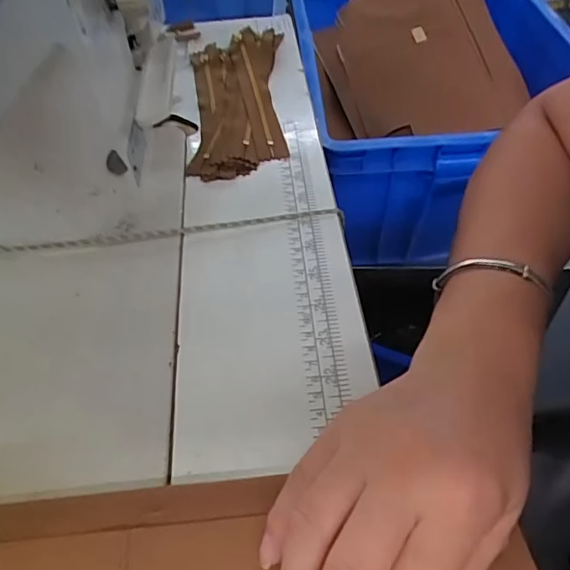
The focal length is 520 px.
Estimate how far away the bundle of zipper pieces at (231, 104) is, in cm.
48.0
